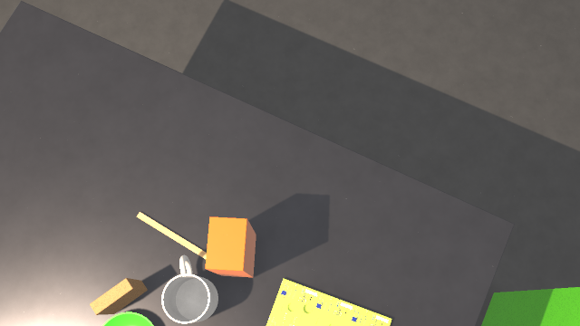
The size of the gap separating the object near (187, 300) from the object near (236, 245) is 2.2 cm.
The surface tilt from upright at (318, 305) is 90 degrees.
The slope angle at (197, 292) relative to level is 0 degrees.
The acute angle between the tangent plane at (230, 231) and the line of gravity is 90 degrees.
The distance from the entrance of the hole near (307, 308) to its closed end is 0.7 cm.
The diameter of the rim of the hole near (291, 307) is 1.6 cm.
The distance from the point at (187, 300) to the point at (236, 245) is 24.2 cm.
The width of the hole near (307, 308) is 1.7 cm.
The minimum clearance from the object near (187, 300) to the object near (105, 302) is 5.2 cm.
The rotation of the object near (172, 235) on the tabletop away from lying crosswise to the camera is 31 degrees.
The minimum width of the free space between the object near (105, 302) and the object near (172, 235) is 9.4 cm.
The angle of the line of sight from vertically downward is 14 degrees.
